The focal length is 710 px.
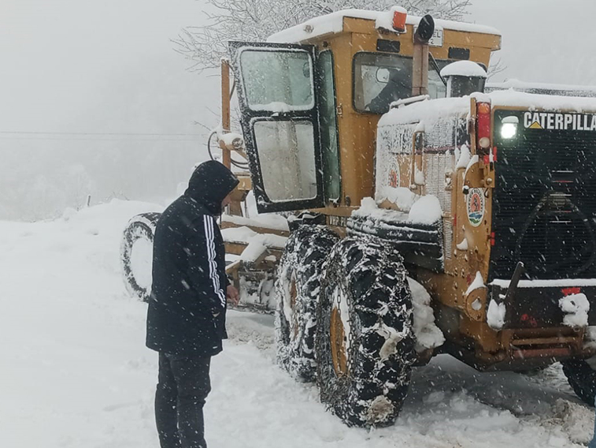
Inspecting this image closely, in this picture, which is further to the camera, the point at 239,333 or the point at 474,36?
the point at 239,333

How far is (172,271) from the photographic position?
3.84 metres

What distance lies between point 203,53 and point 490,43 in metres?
13.6

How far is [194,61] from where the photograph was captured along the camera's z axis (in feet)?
66.5

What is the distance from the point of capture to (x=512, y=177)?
4.58 m

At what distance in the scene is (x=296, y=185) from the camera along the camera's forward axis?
6.81 meters

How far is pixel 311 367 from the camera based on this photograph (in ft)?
19.3

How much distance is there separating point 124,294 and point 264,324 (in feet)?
7.47

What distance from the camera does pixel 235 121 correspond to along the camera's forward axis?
11910 millimetres

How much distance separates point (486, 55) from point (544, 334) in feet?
10.0

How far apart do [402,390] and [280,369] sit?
1798 millimetres

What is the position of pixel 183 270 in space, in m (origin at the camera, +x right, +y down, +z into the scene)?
(-0.62, 0.25, 3.84)

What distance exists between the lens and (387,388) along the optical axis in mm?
4744

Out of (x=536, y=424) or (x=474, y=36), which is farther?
(x=474, y=36)

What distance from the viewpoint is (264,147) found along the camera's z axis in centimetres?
670

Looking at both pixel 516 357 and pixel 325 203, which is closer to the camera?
pixel 516 357

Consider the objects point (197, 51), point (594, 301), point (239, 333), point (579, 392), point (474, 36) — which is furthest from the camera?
point (197, 51)

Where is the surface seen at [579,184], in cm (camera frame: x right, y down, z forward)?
(189, -26, 473)

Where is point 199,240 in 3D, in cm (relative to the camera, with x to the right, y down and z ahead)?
(-53, 9, 386)

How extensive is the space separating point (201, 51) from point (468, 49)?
45.1 feet

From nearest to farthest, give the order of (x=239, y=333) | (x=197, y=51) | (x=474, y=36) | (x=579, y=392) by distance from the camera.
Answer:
(x=579, y=392) → (x=474, y=36) → (x=239, y=333) → (x=197, y=51)

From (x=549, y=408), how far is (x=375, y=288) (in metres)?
1.89

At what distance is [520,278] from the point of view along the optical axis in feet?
15.0
